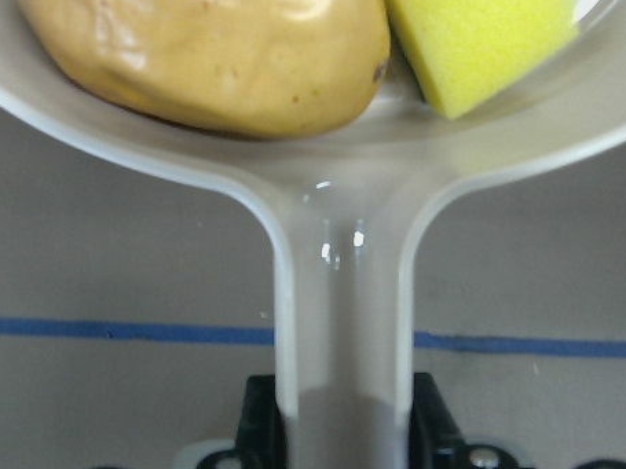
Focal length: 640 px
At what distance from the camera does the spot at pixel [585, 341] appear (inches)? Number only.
14.4
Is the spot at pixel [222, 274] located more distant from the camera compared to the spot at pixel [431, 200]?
yes
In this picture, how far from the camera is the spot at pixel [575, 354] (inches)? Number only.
14.3
